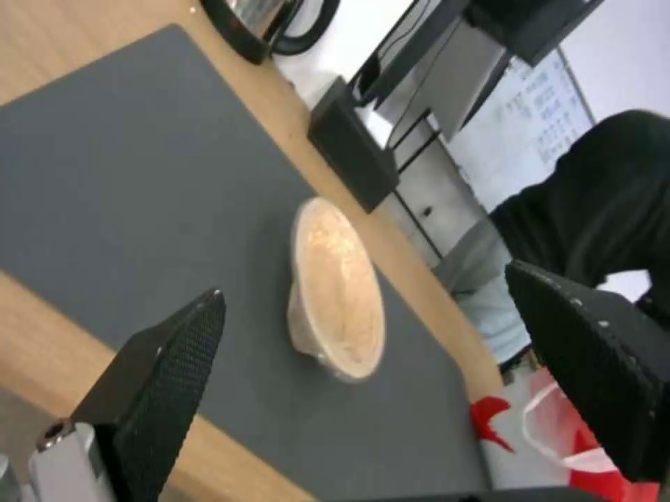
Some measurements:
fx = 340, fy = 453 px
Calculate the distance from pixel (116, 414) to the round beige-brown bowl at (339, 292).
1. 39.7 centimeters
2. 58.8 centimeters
1. 39.7 centimeters

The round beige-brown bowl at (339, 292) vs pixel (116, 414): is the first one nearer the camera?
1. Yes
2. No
2. No

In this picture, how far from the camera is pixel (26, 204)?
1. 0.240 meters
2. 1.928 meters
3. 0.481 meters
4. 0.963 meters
1. 0.240 meters

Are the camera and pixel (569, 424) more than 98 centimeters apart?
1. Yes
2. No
2. No

